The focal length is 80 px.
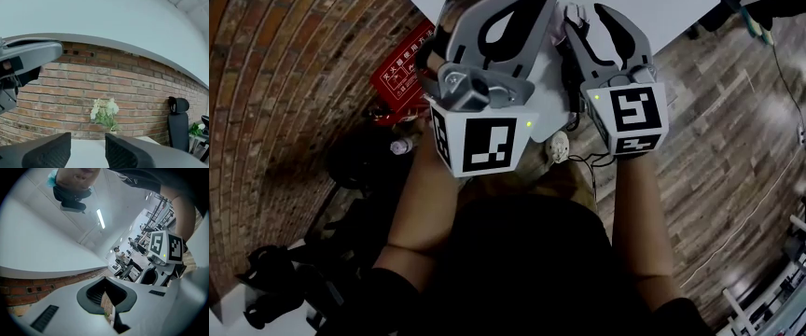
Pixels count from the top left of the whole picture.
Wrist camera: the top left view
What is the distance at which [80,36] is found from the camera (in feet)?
1.505

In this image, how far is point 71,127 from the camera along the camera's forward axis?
482 millimetres

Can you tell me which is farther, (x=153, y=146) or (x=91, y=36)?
(x=91, y=36)

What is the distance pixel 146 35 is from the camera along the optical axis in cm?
58.6

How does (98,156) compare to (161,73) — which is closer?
(98,156)

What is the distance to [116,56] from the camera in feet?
2.083

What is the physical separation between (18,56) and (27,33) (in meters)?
0.553

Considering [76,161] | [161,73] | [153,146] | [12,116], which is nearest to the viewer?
[153,146]

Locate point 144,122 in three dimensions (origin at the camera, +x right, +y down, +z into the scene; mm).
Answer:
(354, 318, 661)

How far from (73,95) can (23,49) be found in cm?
47.5

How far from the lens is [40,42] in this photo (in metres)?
0.089

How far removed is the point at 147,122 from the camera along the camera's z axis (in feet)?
2.206

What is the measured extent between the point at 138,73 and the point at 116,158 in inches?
26.85

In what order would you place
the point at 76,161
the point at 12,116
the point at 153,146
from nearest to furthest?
1. the point at 153,146
2. the point at 76,161
3. the point at 12,116

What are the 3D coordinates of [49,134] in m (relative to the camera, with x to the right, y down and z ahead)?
(-0.367, 0.350, 0.423)

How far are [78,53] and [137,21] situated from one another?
0.527 metres

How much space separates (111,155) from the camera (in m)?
0.082

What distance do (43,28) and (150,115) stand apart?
103.8 cm

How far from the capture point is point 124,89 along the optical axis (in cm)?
62.8

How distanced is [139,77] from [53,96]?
67.5cm

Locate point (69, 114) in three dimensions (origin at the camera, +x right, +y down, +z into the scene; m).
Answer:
(-0.226, 0.206, 0.489)

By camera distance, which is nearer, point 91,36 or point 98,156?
point 98,156

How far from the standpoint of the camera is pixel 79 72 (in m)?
0.540
